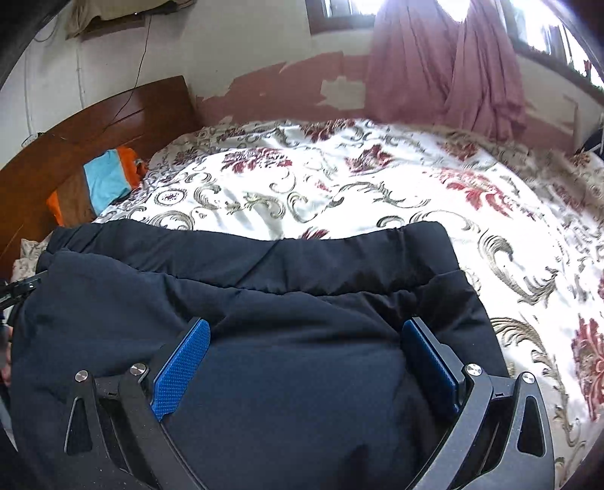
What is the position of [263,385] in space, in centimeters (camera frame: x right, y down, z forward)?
(-1.9, 6.0, 9.4)

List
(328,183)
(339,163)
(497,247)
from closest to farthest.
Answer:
1. (497,247)
2. (328,183)
3. (339,163)

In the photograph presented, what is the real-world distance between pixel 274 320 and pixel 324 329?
2.7cm

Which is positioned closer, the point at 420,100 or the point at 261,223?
the point at 261,223

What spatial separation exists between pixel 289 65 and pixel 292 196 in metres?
0.94

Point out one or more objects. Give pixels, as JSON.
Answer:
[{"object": "flowery bed cover", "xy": [339, 181]}]

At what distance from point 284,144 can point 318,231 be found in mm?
533

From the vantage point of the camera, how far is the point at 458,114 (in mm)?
615

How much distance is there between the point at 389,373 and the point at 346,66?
1.10m

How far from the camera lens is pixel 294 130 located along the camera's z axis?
0.73 m

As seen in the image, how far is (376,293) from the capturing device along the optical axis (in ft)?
0.43

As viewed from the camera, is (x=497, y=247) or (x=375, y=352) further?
(x=497, y=247)

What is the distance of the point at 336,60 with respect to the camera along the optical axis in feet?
2.44

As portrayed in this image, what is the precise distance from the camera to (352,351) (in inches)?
4.29

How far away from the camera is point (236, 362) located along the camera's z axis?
0.11 metres

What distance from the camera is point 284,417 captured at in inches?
3.11

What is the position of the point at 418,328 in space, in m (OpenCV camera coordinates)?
(0.054, 0.034, 0.096)

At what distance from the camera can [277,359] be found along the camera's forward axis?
0.356 feet
